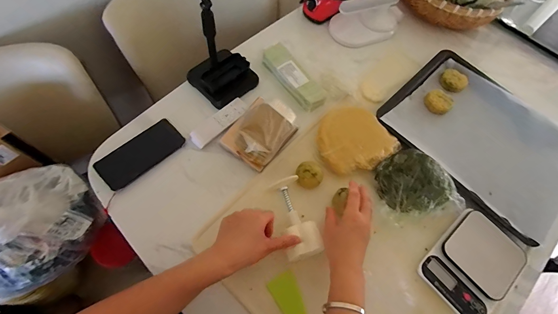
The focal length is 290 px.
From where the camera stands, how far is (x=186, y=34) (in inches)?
29.09

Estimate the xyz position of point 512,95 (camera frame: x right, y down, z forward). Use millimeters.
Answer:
(554, -146, 693)

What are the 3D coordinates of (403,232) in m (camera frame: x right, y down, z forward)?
(0.241, 0.146, 0.565)

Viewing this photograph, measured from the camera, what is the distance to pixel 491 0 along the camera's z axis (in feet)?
2.340

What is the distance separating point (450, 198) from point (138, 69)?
2.436ft

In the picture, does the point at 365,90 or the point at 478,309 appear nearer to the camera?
the point at 478,309

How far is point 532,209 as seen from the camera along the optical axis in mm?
573

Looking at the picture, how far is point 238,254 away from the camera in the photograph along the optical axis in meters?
0.429

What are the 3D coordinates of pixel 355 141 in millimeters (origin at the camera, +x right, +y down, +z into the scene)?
(155, -31, 586)

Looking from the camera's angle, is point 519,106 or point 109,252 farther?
point 519,106

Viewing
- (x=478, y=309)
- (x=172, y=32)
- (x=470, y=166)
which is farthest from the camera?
(x=172, y=32)

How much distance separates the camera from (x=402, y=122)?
65.0cm

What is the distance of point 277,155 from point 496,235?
432 millimetres

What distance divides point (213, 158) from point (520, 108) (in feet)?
2.324

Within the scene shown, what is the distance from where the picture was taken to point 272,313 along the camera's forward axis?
0.485m

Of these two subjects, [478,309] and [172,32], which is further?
[172,32]

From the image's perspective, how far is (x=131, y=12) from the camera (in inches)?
25.17

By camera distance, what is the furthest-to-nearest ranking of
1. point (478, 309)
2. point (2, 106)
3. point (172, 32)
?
point (172, 32), point (2, 106), point (478, 309)

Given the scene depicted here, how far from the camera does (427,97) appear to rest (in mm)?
684

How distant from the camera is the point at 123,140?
0.575m

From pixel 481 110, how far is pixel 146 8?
31.64 inches

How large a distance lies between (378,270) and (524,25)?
0.803m

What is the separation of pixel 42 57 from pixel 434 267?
2.672 ft
